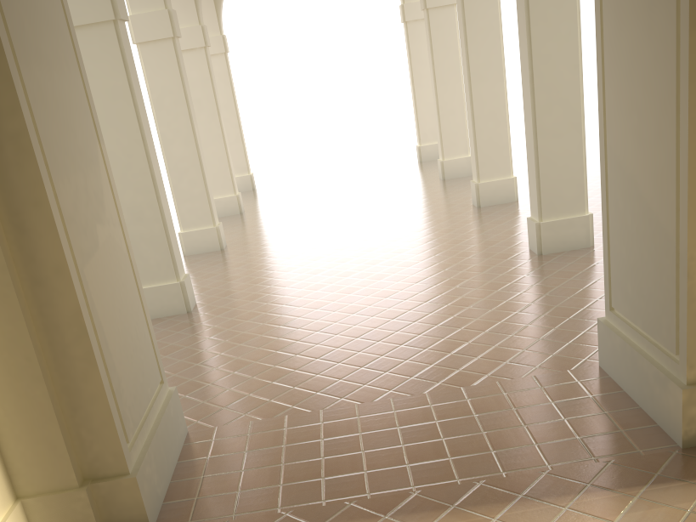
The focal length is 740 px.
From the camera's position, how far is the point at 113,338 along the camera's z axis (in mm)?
4864

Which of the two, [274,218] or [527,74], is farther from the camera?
[274,218]

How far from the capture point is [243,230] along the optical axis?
15.0 metres

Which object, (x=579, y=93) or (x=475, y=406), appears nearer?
(x=475, y=406)

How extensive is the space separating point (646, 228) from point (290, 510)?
3.01 metres

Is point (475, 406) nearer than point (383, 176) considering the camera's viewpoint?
Yes

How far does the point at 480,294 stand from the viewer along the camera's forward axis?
858cm

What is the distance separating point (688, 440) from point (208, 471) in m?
3.34

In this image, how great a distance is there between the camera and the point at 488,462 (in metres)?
4.92

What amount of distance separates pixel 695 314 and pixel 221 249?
10013 millimetres

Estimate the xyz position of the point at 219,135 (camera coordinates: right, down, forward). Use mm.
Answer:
(-2827, -2723, 16861)

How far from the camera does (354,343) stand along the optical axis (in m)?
7.62

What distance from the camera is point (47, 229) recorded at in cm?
428

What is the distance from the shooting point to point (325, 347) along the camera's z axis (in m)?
7.66

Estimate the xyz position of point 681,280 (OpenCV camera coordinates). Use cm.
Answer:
(204, 13, 459)

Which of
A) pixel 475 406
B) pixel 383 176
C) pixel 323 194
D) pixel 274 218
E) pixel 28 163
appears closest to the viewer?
pixel 28 163

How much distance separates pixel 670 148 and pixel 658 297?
1.00 meters

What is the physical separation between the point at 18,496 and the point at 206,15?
1724 cm

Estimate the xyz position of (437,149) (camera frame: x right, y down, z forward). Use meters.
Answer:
(2.44, -3.01, 20.93)

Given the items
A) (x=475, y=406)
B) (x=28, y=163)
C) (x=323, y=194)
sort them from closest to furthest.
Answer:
(x=28, y=163) → (x=475, y=406) → (x=323, y=194)

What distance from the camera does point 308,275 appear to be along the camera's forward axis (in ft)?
35.2

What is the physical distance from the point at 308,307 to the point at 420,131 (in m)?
12.6

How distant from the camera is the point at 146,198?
945 cm
